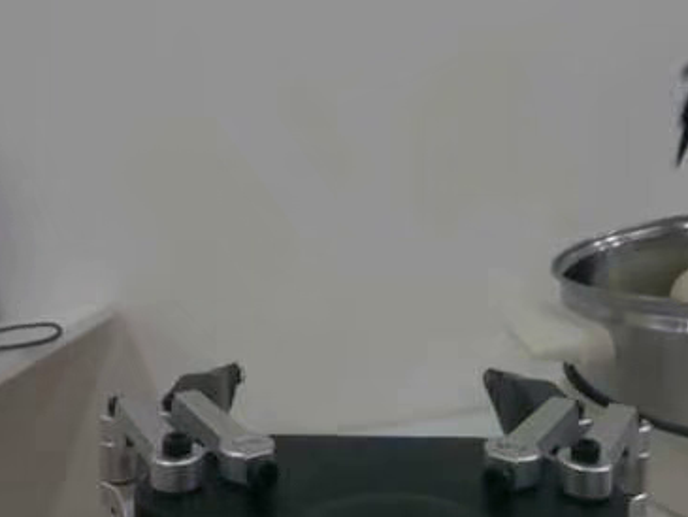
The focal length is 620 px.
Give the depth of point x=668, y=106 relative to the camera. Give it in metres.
around 0.668 meters
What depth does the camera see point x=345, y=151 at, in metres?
around 0.704 meters
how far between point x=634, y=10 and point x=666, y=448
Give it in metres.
around 0.513 meters
